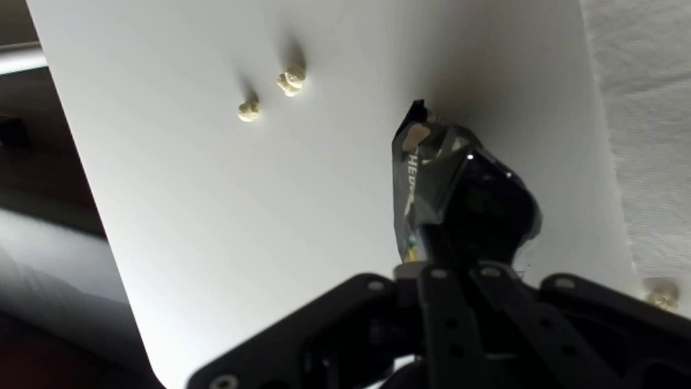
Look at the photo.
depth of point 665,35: 8.7 inches
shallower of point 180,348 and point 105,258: point 180,348
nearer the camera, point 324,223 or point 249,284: point 324,223
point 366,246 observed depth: 14.3 inches
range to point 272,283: 17.3 inches
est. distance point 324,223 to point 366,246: 1.6 inches
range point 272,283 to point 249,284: 1.2 inches
